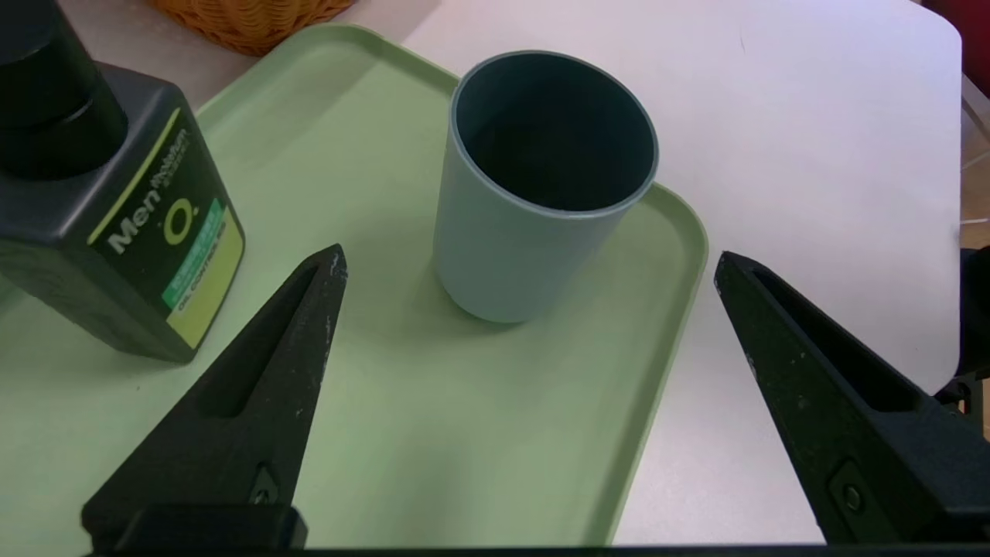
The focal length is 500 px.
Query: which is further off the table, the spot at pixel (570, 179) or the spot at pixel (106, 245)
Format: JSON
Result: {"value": "spot at pixel (106, 245)"}
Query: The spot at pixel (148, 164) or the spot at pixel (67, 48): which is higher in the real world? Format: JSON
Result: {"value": "spot at pixel (67, 48)"}
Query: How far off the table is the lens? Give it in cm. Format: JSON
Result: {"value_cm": 22.4}
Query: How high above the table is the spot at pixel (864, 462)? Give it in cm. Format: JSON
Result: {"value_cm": 15.7}
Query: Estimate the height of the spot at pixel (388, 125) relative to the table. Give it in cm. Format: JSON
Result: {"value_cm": 0.0}
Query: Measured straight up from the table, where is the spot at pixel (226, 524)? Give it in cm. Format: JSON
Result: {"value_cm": 15.4}
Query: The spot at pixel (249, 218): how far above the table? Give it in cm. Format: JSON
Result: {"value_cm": 0.0}
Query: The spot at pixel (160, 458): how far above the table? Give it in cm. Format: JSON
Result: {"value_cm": 14.7}
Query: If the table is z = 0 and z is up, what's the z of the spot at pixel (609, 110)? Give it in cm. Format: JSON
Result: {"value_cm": 9.8}
